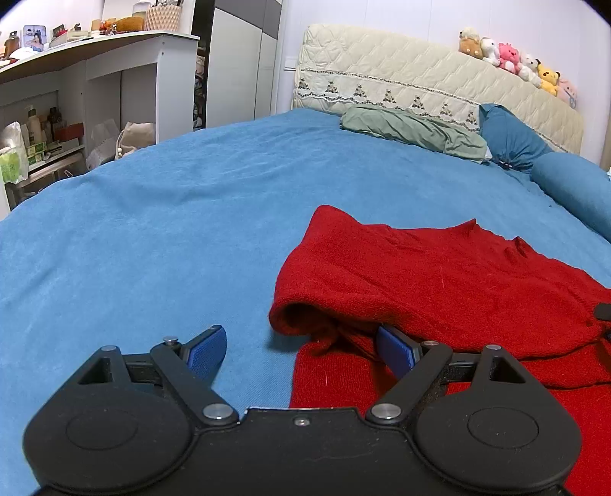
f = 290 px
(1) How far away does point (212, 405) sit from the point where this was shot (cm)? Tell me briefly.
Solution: Point (212, 405) is at a depth of 6.2 cm.
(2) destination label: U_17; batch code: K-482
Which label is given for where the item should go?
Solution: U_17
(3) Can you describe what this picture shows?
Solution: A black gripper with blue pads reaches toward a folded red cloth on a blue-covered bed, with a cream headboard, soft toys and a white desk in the background.
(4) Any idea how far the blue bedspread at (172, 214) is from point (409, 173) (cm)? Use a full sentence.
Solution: The distance separating the blue bedspread at (172, 214) and point (409, 173) is roughly 47.6 cm.
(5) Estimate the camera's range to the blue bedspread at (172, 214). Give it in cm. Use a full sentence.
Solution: The blue bedspread at (172, 214) has a depth from the camera of 25.8 cm.
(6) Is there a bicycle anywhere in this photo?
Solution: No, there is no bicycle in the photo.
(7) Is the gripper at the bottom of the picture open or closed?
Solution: The gripper is open.
